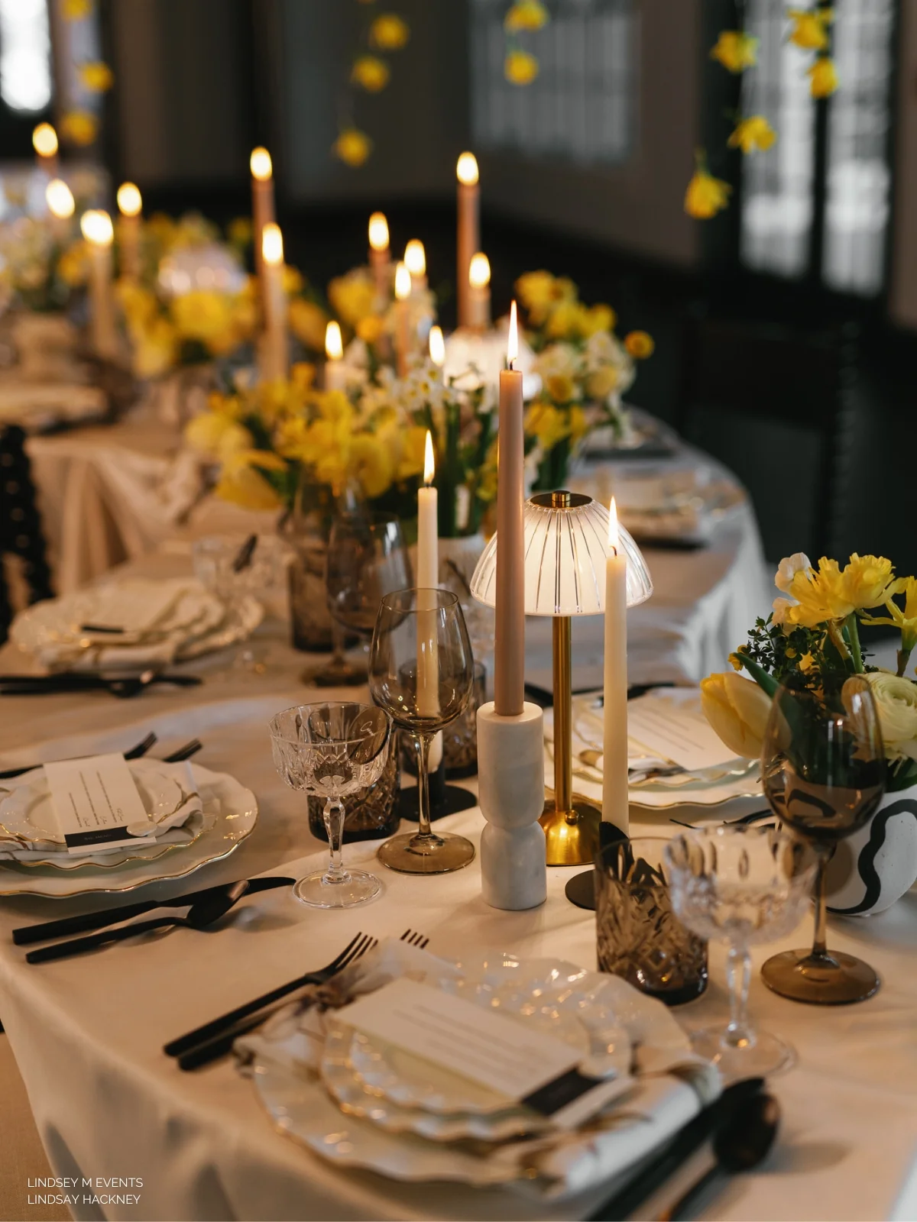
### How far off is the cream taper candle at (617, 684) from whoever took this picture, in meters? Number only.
1.54

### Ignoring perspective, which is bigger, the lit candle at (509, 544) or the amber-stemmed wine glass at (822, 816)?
lit candle

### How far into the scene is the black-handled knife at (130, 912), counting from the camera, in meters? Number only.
1.61

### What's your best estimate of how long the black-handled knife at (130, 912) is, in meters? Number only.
0.22

